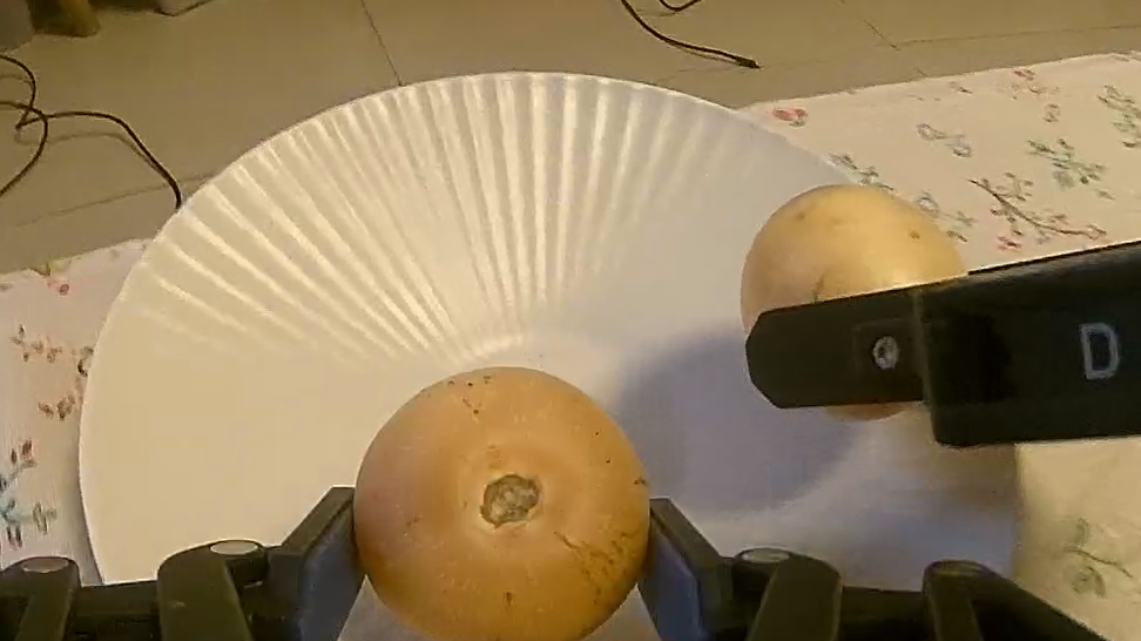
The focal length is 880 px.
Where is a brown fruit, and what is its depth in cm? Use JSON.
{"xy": [503, 501], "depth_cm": 12.7}
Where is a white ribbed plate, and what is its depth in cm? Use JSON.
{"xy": [568, 225], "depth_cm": 24.5}
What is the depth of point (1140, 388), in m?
0.071
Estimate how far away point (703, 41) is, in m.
0.933
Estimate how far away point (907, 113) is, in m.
0.317
